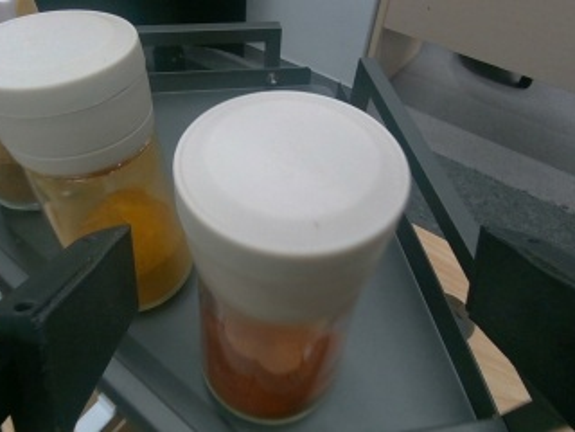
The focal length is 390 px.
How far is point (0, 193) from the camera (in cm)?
22.3
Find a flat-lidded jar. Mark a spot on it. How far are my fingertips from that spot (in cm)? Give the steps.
Where the fingertips would meet: pixel (297, 239), depth ≈ 11.2 cm
Flat-lidded jar: pixel (53, 67), depth ≈ 11.2 cm
Forward = object depth - fingertip depth = 11.2 - 11.2 = 0.0 cm
Right of the fingertips ≈ -7.0 cm
Down from the fingertips ≈ -4.9 cm
Distance = √(forward² + right² + down²) = √(0.0² + (-7.0)² + (-4.9)²) = 8.5 cm
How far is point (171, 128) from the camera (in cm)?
29.5
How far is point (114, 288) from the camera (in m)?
0.08
